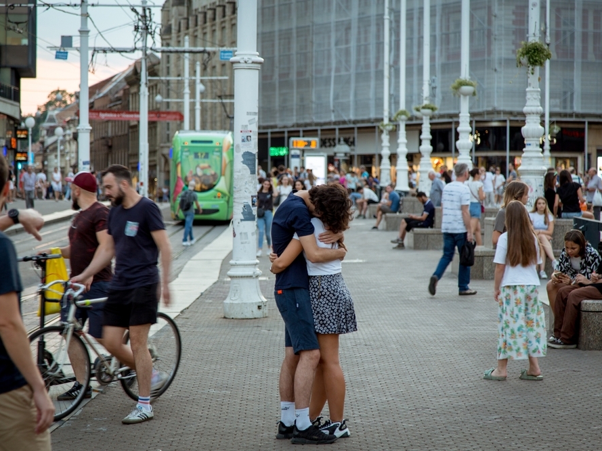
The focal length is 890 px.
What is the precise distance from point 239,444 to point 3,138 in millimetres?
50209

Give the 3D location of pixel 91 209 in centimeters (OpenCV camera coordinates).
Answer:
(-154, -12, 656)

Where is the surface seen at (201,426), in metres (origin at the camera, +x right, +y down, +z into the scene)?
(-0.65, 1.31, 5.81)

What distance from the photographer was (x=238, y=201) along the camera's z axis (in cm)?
1061

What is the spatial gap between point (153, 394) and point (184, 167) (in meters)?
24.1

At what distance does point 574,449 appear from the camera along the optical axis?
528 centimetres

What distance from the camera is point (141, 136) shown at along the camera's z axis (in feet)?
126

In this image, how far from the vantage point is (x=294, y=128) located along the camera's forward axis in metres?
57.4

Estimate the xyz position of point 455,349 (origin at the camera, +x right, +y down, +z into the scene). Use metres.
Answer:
(1.45, 1.17, 8.42)

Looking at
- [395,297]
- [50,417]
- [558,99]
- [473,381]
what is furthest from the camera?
[558,99]

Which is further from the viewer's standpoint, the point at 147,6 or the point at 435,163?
the point at 435,163

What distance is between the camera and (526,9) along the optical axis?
147 ft

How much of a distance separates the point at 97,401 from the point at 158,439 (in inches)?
45.5

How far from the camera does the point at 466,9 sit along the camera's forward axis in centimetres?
2509

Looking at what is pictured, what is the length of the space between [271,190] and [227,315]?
817 centimetres

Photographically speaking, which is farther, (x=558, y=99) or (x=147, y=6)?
(x=558, y=99)

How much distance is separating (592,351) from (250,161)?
14.5 feet

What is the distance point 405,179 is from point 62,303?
28855mm

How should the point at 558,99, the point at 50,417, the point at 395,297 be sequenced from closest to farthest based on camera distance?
the point at 50,417 < the point at 395,297 < the point at 558,99

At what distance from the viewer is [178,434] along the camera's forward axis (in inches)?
222

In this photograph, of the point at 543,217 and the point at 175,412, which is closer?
the point at 175,412

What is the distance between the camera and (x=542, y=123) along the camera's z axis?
47.8 metres

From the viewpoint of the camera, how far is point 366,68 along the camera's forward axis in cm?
5267
